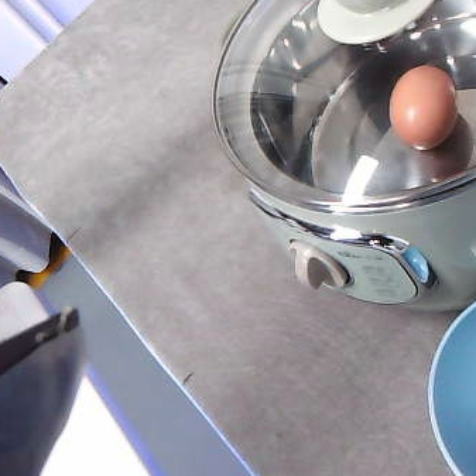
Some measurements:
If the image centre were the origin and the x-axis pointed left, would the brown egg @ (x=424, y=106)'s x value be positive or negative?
Negative
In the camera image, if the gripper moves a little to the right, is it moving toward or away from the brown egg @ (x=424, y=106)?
Toward
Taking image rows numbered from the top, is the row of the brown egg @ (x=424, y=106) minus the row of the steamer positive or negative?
Negative
